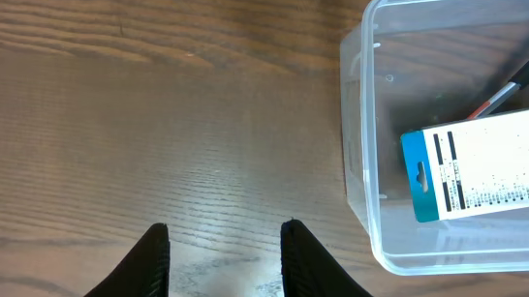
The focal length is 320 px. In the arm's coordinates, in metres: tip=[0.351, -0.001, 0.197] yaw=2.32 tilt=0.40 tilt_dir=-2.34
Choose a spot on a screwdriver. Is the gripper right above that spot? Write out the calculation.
Screwdriver: at (517, 85)
Where the gripper would land: (240, 149)
Gap right in the picture ≈ 0.252 m
Gap up in the picture ≈ 0.063 m
Picture right, in the arm's axes = (cos(yaw), sin(yaw)) = (cos(2.32), sin(2.32)) = (-0.681, 0.732)
Picture up, in the arm's axes = (-sin(yaw), cos(yaw)) = (-0.732, -0.681)
Move = gap right · picture right + gap up · picture up = 0.252 · (-0.681, 0.732) + 0.063 · (-0.732, -0.681) = (-0.218, 0.142) m
Goal = tip + move = (0.351, -0.001) + (-0.218, 0.142) = (0.133, 0.141) m
Distance to move = √((-0.218)² + 0.142²) = 0.260 m
Lined up (within 0.02 m)? 0.260 ≥ 0.02, so no
